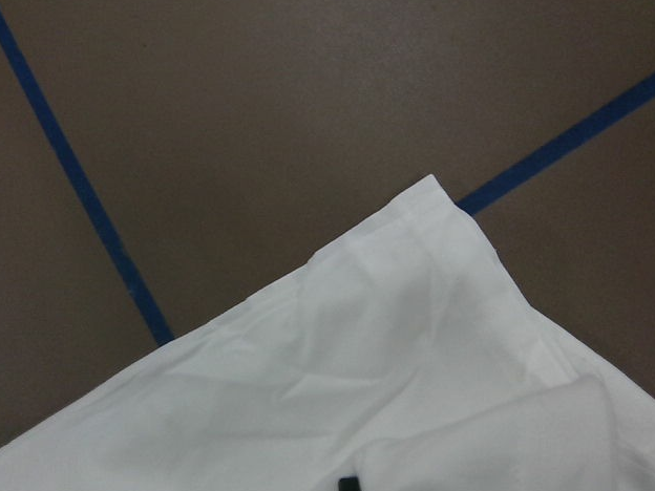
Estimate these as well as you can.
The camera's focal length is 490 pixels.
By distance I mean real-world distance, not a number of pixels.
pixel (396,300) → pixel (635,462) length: 120mm
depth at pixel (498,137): 237mm
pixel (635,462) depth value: 203mm
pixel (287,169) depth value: 252mm
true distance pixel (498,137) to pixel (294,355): 144mm
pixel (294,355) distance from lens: 232mm
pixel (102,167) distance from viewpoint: 271mm
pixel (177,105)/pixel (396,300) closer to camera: pixel (396,300)
